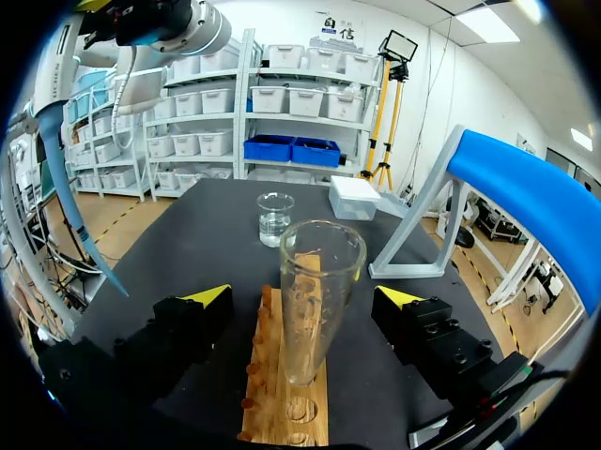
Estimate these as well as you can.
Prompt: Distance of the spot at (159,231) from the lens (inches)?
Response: 13.8 inches.

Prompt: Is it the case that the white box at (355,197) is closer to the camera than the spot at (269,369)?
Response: No.

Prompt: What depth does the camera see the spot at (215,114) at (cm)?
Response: 148.7 centimeters.

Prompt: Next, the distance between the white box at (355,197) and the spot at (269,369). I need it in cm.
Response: 38.5 centimeters.

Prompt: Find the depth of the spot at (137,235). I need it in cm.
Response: 136.7 centimeters.

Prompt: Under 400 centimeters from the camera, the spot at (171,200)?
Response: Yes.

